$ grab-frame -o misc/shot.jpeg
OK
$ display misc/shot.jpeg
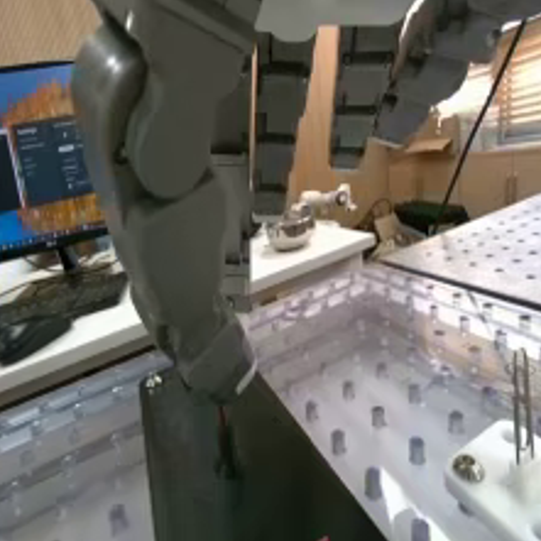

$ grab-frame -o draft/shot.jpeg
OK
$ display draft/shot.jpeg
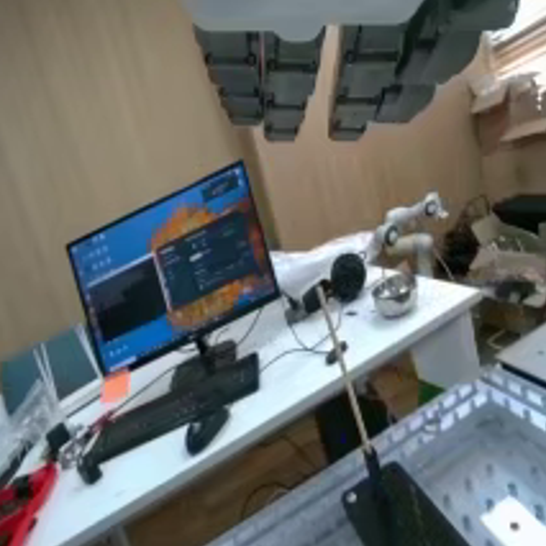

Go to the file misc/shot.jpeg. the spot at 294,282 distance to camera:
668 mm
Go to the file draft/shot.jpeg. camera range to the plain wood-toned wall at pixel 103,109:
2530 mm
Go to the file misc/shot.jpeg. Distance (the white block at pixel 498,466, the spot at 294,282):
549 mm
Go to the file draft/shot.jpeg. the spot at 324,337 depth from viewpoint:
911 mm
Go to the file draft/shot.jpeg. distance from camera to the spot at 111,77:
2533 mm
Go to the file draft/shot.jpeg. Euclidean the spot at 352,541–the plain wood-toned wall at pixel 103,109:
2772 mm
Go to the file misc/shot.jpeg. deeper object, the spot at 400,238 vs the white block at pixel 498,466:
The spot at 400,238
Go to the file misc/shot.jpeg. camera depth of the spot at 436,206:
2275 mm
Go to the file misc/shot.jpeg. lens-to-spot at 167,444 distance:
166 mm
